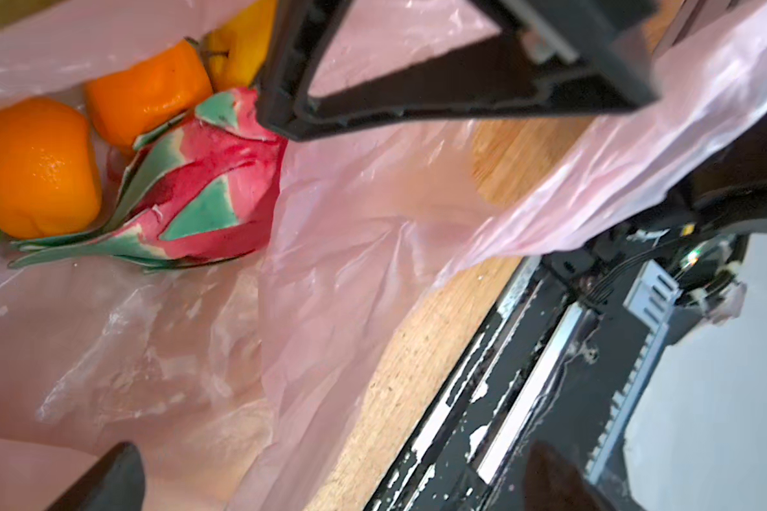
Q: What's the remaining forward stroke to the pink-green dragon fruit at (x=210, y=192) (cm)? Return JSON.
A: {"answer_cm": 14.2}
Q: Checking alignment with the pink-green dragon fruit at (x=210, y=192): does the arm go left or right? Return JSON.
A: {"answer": "left"}
